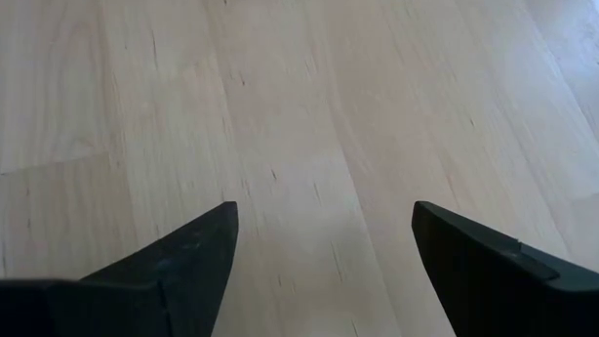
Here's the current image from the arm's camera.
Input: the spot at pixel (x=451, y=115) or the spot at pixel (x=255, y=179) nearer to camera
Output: the spot at pixel (x=255, y=179)
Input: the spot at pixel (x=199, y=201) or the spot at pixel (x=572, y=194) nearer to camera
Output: the spot at pixel (x=199, y=201)
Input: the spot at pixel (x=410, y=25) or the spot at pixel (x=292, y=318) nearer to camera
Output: the spot at pixel (x=292, y=318)
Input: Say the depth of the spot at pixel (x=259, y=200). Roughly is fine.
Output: 14 cm
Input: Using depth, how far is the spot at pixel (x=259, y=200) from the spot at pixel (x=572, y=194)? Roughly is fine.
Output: 16 cm
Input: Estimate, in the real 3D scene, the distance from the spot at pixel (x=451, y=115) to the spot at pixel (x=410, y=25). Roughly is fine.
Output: 6 cm
